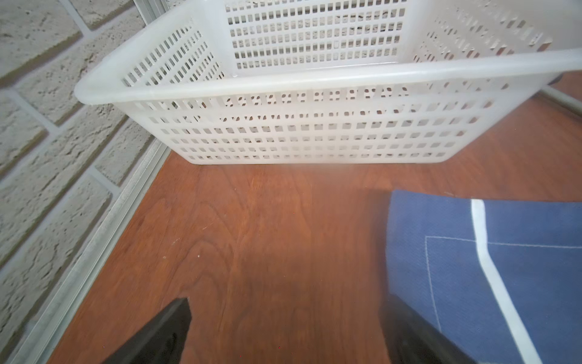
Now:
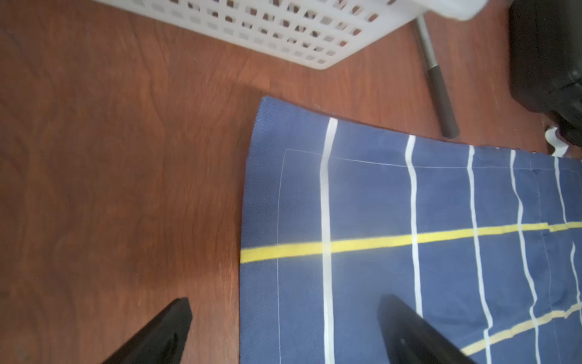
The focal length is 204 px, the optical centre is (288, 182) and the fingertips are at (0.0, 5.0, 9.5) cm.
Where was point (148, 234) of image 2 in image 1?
[300, 325]
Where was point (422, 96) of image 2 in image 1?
out of view
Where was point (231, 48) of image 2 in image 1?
[353, 166]
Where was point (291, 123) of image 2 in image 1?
[426, 209]
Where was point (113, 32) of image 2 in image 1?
[280, 177]
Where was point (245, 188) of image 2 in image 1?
[388, 278]
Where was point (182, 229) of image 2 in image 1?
[329, 323]
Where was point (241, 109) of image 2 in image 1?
[369, 207]
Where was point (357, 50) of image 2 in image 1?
[477, 136]
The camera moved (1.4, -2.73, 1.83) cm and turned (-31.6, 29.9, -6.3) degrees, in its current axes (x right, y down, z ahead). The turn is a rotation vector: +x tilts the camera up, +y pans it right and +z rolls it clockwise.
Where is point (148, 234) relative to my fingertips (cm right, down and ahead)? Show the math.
Same point in image 1: (300, 325)
Lens distortion: small, but non-square pixels can throw off triangulation
Estimated depth ≈ 13.0 cm
Right of the camera ≈ -8.9 cm
Down from the camera ≈ 3.1 cm
From the fingertips = (right, down, depth) − fingertips = (-8.9, 3.1, 13.0) − (0.0, 5.0, 9.5) = (-8.9, -1.9, 3.5) cm
If I closed now, would that point be between the fingertips? no
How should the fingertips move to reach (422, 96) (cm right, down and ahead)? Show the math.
Same point in image 1: out of view, so can't triangulate
Estimated depth ≈ 24.3 cm
Right of the camera ≈ 16.1 cm
Down from the camera ≈ -9.6 cm
From the fingertips = (right, down, depth) − fingertips = (16.1, -9.6, 24.3) − (0.0, 5.0, 9.5) = (16.1, -14.6, 14.8) cm
If I closed now, would that point be between the fingertips? no
